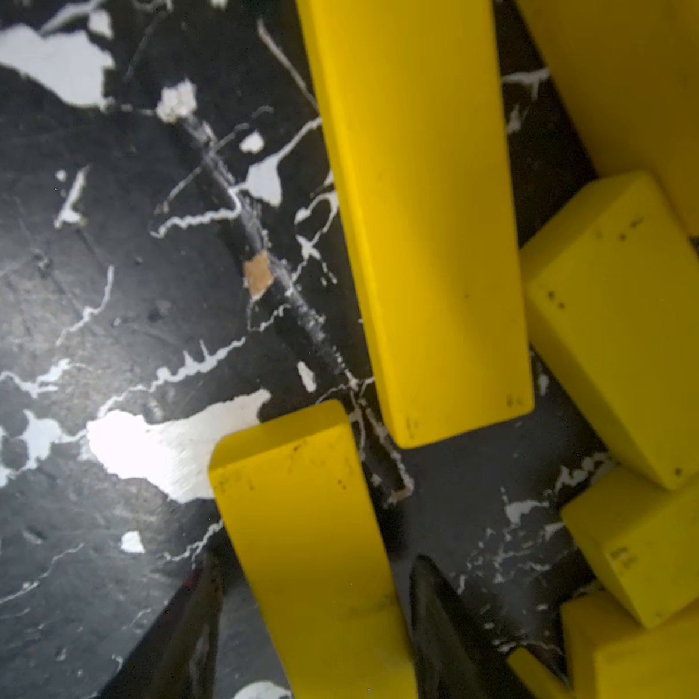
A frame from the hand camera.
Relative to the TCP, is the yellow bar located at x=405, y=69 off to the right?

yes

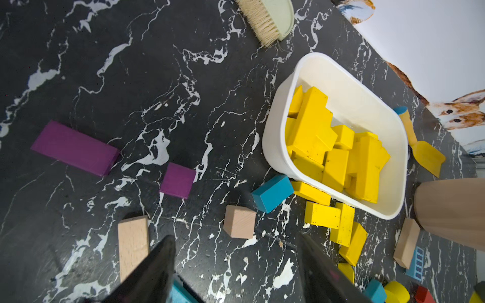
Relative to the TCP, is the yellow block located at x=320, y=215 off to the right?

yes

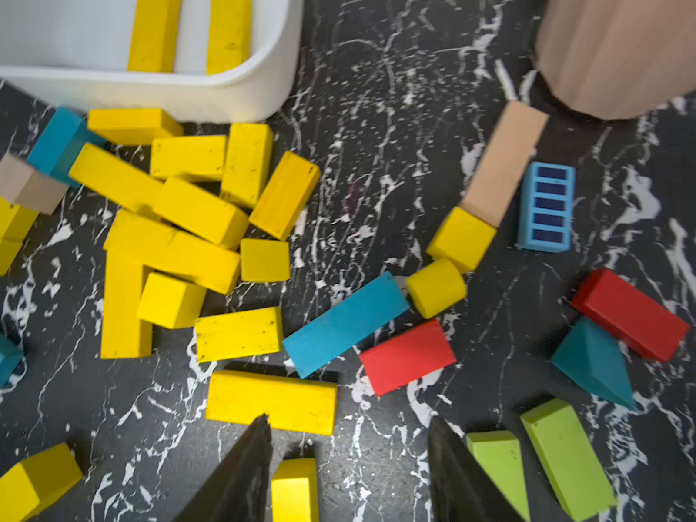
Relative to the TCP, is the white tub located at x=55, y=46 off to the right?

no

